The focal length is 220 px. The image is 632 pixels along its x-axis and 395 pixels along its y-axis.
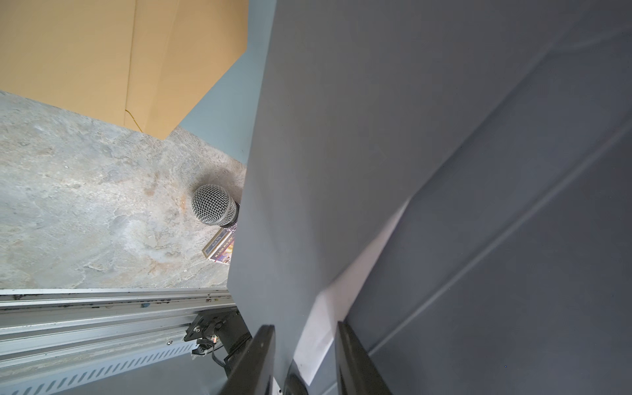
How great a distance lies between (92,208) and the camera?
220 millimetres

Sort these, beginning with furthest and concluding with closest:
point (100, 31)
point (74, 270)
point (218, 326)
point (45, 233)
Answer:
point (218, 326), point (74, 270), point (45, 233), point (100, 31)

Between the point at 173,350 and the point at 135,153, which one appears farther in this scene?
the point at 173,350

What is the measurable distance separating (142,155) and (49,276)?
0.15 m

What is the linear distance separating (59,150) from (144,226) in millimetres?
109

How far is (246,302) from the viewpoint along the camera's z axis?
17.2 centimetres

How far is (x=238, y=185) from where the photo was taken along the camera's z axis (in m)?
0.34

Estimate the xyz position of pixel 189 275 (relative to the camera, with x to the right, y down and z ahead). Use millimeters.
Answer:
(-196, 105, 368)

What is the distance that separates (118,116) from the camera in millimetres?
193

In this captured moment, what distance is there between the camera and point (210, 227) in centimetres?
34.2

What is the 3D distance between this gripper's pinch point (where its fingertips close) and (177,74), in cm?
23.3

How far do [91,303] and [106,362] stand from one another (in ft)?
0.38

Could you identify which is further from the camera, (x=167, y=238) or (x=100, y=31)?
(x=167, y=238)

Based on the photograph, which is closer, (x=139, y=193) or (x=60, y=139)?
(x=60, y=139)

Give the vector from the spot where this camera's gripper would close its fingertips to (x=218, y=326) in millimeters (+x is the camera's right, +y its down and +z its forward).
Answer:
(-198, 197, 398)

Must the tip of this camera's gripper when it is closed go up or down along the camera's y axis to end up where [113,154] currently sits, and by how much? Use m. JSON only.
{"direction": "up", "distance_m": 0.098}

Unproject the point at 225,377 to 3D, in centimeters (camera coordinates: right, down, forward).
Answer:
(-26.7, 52.0, 72.4)

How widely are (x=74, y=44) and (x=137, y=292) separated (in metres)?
0.29

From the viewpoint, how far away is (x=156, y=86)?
20.0cm

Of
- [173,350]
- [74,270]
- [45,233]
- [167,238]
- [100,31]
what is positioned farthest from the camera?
[173,350]

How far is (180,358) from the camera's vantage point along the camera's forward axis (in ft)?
1.57

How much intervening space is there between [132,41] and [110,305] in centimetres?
32.1

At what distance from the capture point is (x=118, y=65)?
0.18 metres

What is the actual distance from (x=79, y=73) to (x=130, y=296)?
0.28 meters

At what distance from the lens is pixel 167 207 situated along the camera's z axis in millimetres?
274

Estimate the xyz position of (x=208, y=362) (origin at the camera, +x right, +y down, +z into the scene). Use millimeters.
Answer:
(-258, 382, 583)
